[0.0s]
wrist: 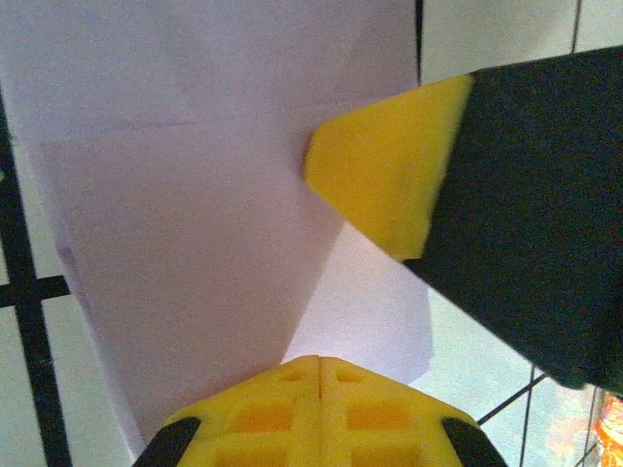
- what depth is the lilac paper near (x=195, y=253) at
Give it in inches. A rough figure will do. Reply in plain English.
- Seen from the camera, the lilac paper near (x=195, y=253) lies at a depth of 3 inches.
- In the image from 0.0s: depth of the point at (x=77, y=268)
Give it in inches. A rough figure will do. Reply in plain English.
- The point at (x=77, y=268) sits 3 inches from the camera.
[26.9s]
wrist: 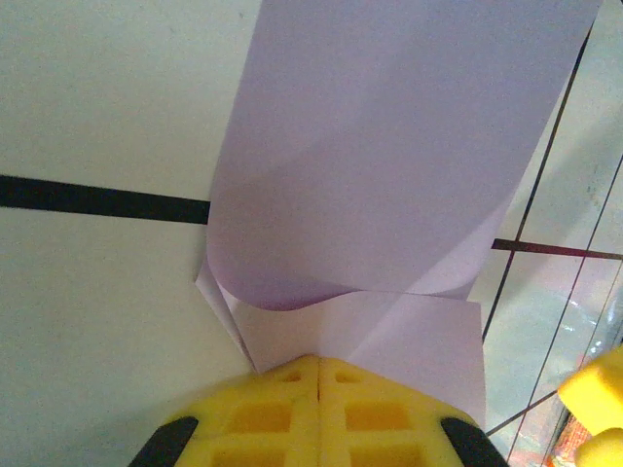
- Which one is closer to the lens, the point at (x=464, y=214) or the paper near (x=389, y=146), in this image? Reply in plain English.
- Of the point at (x=464, y=214) and the paper near (x=389, y=146), the one in front from the camera's view is the paper near (x=389, y=146).
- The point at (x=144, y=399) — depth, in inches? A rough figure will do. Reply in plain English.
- From the lens, the point at (x=144, y=399) is about 3 inches away.
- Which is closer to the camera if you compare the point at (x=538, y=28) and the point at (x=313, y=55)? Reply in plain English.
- Comparing the point at (x=538, y=28) and the point at (x=313, y=55), the smaller distance from the camera belongs to the point at (x=313, y=55).
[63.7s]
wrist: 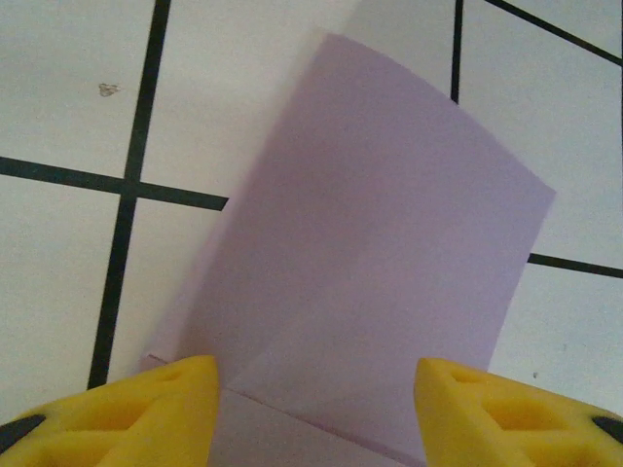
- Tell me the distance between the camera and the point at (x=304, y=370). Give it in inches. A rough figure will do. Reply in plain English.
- Looking through the camera, the point at (x=304, y=370) is about 4 inches away.
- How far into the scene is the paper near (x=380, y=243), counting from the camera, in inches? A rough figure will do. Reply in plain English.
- In this image, the depth of the paper near (x=380, y=243) is roughly 5 inches.
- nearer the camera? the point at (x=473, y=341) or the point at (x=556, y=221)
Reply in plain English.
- Measured from the camera, the closer of the point at (x=473, y=341) and the point at (x=556, y=221) is the point at (x=473, y=341).
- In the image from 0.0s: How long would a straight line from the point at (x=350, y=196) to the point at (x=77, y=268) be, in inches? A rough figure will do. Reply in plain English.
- The distance separating the point at (x=350, y=196) and the point at (x=77, y=268) is roughly 2 inches.
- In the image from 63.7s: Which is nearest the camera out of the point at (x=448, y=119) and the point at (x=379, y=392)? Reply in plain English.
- Looking at the point at (x=448, y=119) and the point at (x=379, y=392), what sits nearer the lens is the point at (x=379, y=392).
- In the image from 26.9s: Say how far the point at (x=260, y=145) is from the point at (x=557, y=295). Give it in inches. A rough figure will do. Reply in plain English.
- In the real scene, the point at (x=260, y=145) and the point at (x=557, y=295) are separated by 8 inches, point to point.
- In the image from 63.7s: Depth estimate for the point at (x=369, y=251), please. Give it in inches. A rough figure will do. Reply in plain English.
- By my estimate, the point at (x=369, y=251) is 5 inches from the camera.
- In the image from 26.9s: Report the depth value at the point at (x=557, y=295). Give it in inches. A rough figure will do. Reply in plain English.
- The range from the camera to the point at (x=557, y=295) is 8 inches.
